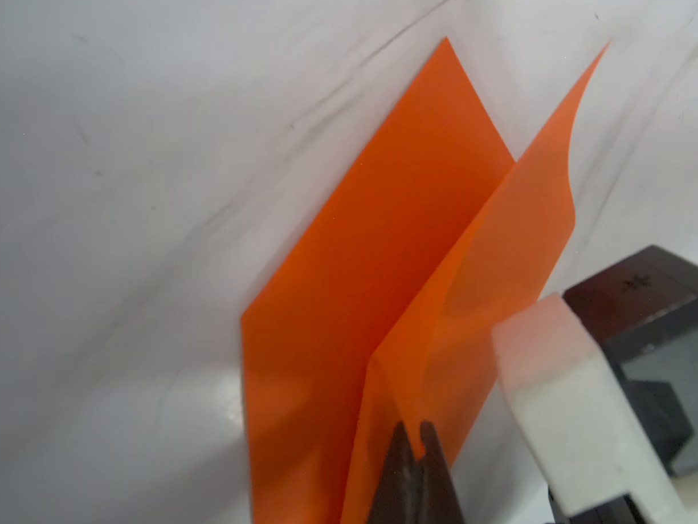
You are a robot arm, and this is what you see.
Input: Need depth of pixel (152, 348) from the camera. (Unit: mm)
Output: 88 mm
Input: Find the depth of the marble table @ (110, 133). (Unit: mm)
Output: 78 mm
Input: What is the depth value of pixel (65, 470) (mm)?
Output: 84 mm
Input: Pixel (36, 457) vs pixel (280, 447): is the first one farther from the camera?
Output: No
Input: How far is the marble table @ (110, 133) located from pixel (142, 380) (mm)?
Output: 46 mm
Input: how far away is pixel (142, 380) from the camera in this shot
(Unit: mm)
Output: 88 mm
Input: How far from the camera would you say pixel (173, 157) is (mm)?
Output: 83 mm
